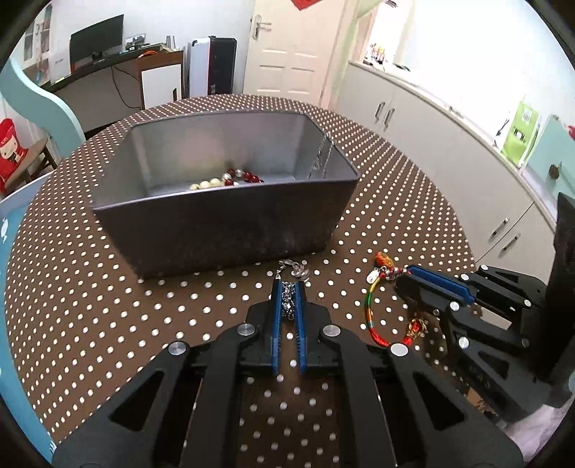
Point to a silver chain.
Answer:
(287, 306)

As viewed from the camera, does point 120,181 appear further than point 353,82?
No

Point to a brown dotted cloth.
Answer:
(90, 306)

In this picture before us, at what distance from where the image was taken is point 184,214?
9.1cm

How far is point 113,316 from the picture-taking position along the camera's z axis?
3.94 inches

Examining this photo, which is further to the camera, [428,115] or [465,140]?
[428,115]

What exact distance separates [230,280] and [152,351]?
0.069 meters

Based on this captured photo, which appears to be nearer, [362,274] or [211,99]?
[362,274]

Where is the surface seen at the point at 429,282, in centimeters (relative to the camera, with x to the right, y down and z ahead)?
(10.2, 3.6, 13.2)

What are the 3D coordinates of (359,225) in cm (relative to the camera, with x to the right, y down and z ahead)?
(6.2, -0.5, 18.5)

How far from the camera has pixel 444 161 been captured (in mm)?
687

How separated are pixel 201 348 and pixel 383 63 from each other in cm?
132.2

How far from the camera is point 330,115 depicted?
0.351 metres

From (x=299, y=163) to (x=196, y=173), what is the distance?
0.303 feet

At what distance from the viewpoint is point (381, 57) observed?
331.4 cm

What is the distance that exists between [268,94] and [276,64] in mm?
320

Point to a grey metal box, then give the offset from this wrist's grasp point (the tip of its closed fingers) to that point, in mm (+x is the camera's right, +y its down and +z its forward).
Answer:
(222, 223), offset (-32, -39, -26)

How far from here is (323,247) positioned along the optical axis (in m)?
0.157

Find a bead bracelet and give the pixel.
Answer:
(230,180)

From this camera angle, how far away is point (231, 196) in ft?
0.303

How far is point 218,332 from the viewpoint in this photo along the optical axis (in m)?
0.113
